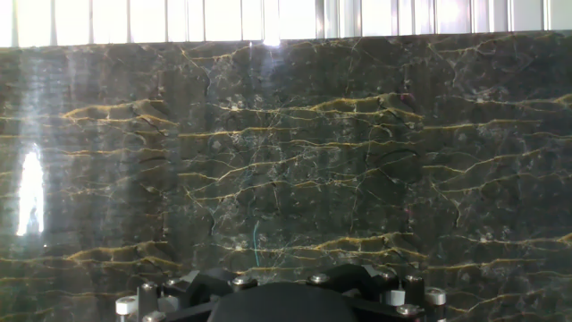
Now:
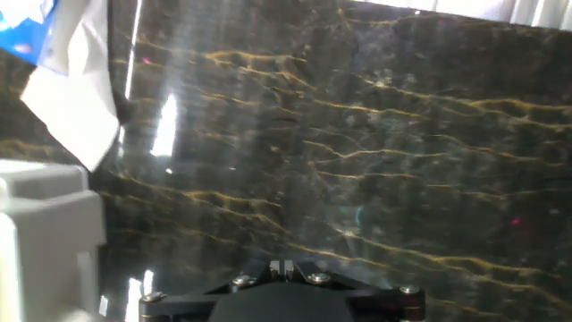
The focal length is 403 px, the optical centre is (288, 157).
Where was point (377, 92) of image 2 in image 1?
[234, 115]
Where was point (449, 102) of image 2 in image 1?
[294, 111]
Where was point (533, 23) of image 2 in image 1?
[341, 36]
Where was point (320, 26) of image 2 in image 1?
[168, 68]
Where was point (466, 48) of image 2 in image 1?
[295, 65]
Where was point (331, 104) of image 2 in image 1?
[194, 135]
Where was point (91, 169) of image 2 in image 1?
out of view
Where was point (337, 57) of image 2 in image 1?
[190, 93]
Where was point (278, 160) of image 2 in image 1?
[157, 199]
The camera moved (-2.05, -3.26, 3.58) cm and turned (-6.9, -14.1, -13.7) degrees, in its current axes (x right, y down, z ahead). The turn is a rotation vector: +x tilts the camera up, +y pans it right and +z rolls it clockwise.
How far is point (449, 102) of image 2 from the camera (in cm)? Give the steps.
Same point in image 1: (294, 111)
Lens distortion: small
Corrected for the turn = (294, 111) rotated by (6.9, 14.1, 13.7) degrees = (414, 74)
Shift in x = 414 - 449 = -35 px
Pixels from centre = 414 - 288 = 126 px
Depth = (focal length · move right - pixels from centre · move ahead) / shift = (403 · (-2.05) - 126 · 3.58) / (-35) = (-826.15 - 451.08) / (-35) = -1277.23 / (-35) = 36.5 cm
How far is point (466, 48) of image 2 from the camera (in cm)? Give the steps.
Same point in image 1: (295, 65)
Lens distortion: small
Corrected for the turn = (295, 65) rotated by (6.9, 14.1, 13.7) degrees = (428, 24)
Shift in x = 428 - 466 = -38 px
Pixels from centre = 428 - 288 = 140 px
Depth = (focal length · move right - pixels from centre · move ahead) / shift = (403 · (-2.05) - 140 · 3.58) / (-38) = (-826.15 - 501.2) / (-38) = -1327.35 / (-38) = 34.9 cm
